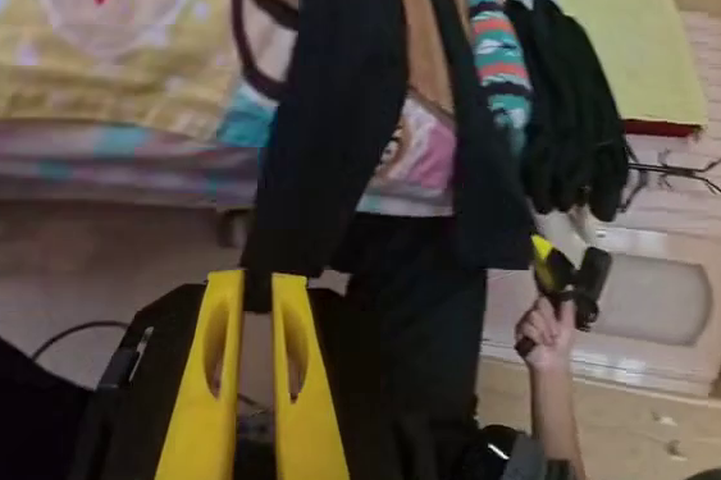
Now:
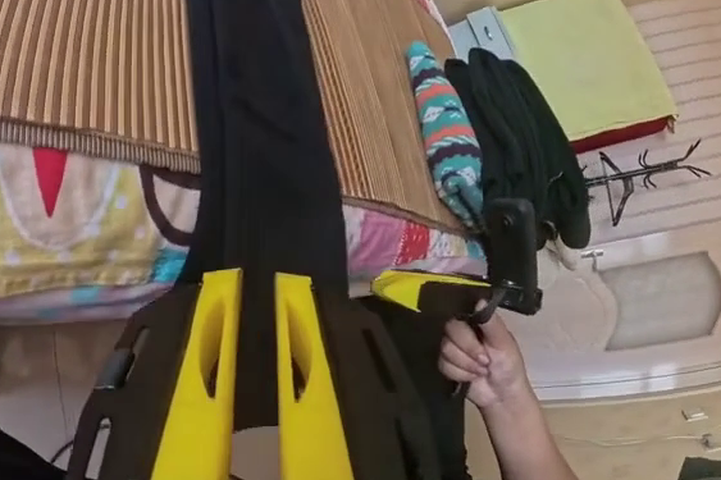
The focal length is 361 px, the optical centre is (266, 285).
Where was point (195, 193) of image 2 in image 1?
[289, 35]
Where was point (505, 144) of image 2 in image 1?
[560, 95]
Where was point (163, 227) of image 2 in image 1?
[246, 64]
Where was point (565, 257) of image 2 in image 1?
[584, 228]
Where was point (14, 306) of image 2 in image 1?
[14, 145]
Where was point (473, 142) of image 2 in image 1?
[526, 85]
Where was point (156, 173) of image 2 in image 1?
out of view
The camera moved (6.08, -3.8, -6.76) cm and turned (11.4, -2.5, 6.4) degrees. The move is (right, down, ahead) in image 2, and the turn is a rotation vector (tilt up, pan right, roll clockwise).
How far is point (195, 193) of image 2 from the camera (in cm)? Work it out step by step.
In image 1: (289, 35)
Lens distortion: too large to triangulate
Estimated depth ≈ 27.5 cm
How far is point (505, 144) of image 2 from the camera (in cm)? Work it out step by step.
In image 1: (560, 95)
Lens distortion: too large to triangulate
Estimated depth ≈ 60.8 cm
